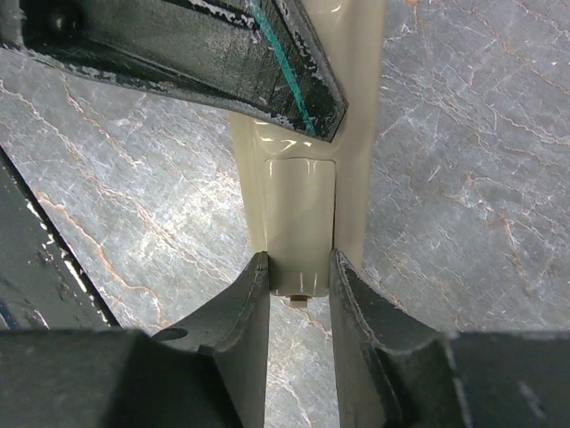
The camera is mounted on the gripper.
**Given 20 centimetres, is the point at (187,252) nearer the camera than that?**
no

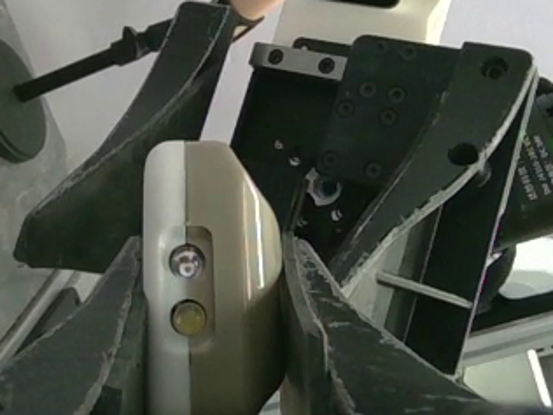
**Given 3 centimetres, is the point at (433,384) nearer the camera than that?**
no

